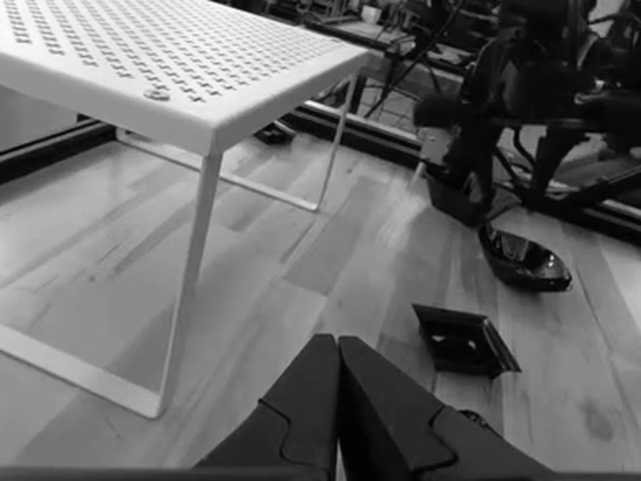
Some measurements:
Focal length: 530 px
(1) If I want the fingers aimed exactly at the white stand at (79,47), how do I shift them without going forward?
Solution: For the TCP to aim directly at the white stand at (79,47), the required in-plane correction is 10.4 cm to the left and 6.9 cm up.
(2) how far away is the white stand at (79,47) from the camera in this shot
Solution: The distance from the camera to the white stand at (79,47) comes out to 22.8 cm.
